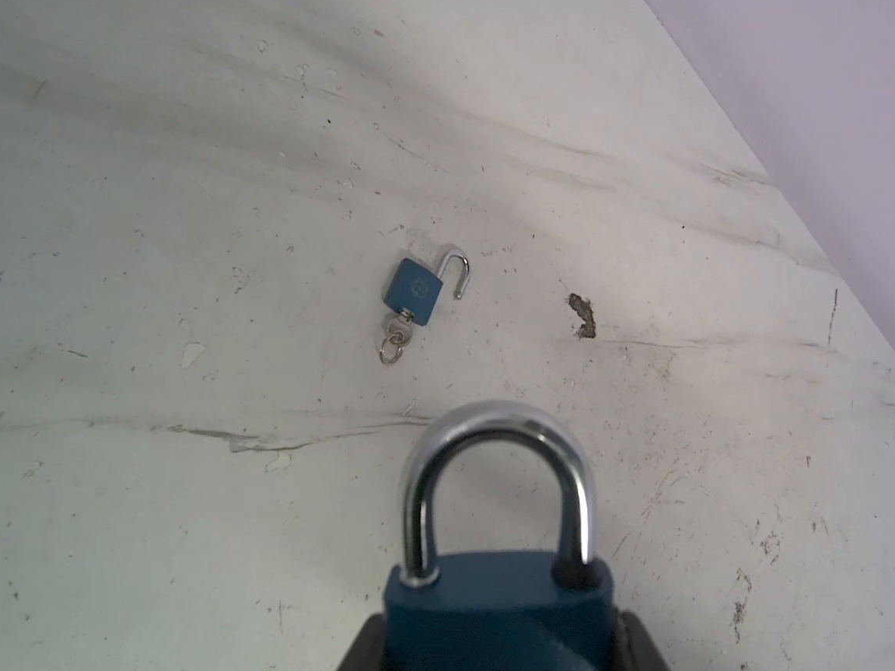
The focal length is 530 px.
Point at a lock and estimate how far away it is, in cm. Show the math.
Position in the image: (499, 620)
Edges: (384, 599), (611, 599)
Size in pixels = 611 - 384 = 227 px
Real size ≈ 3.6 cm
Distance from the camera = focal length * real size / size in pixels = 530 * 3.6 / 227 = 8.4 cm
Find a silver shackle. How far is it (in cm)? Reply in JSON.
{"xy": [479, 422], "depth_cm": 8.6}
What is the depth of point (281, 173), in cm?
25.0
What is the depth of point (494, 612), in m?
0.080
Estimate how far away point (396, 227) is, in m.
0.281
